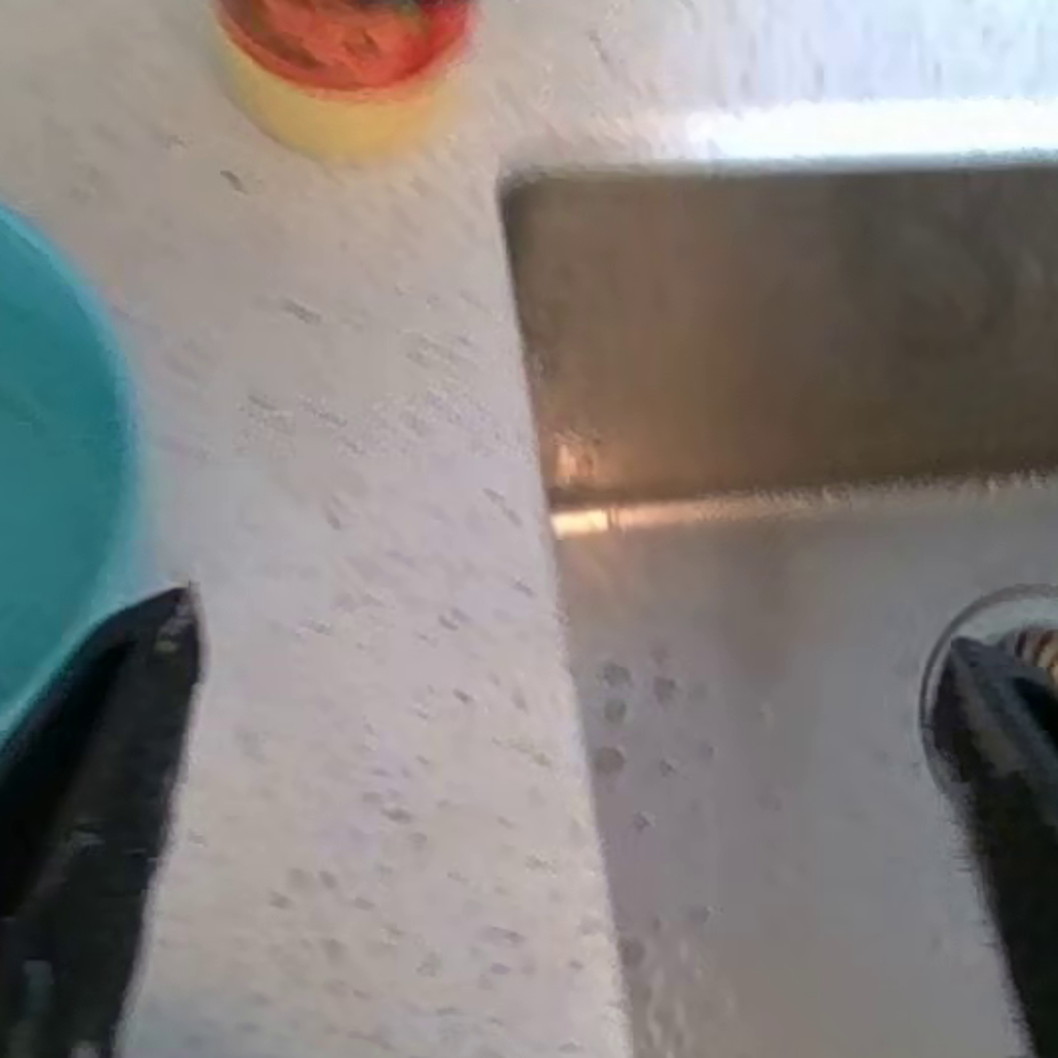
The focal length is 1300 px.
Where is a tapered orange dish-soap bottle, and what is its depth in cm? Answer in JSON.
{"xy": [340, 34], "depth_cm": 25.5}
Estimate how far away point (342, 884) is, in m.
0.239
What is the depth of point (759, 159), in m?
0.318
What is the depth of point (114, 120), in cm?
29.5
